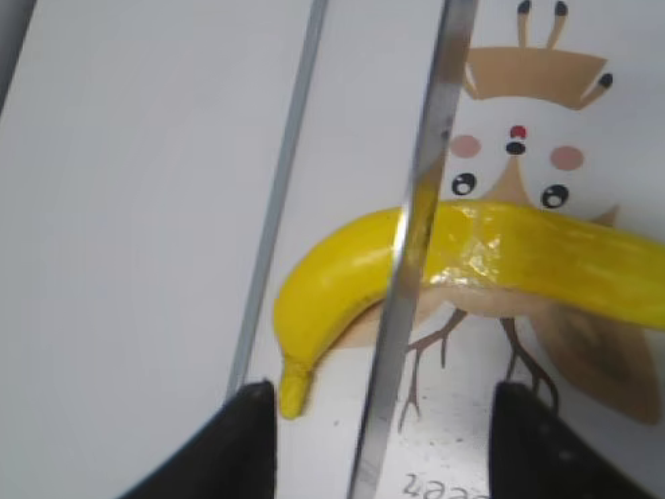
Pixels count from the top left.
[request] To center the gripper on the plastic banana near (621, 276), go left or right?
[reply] Right.
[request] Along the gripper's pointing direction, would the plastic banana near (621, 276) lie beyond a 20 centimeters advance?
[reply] Nope.
